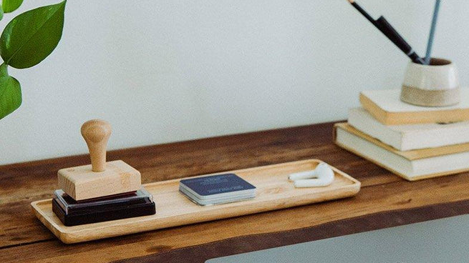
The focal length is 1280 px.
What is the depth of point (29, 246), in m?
1.27
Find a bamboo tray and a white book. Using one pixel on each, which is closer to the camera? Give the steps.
Bamboo tray: pixel (193, 213), depth ≈ 131.9 cm
White book: pixel (452, 159), depth ≈ 148.6 cm
Compare the depths: 131.9 < 148.6
Answer: bamboo tray
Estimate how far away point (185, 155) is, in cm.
153.0
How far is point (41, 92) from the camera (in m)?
1.51
